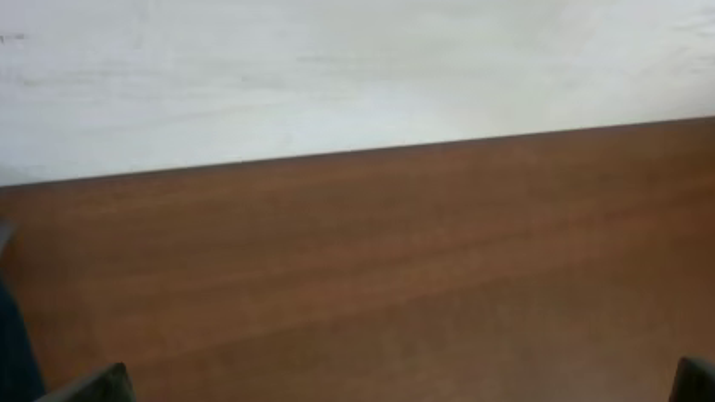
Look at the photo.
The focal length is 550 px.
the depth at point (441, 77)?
448mm from the camera.
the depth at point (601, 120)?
625mm from the camera.
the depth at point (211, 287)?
446mm from the camera.
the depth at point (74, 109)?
370mm from the camera.
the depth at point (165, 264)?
444mm from the camera.
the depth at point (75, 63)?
330mm from the camera.
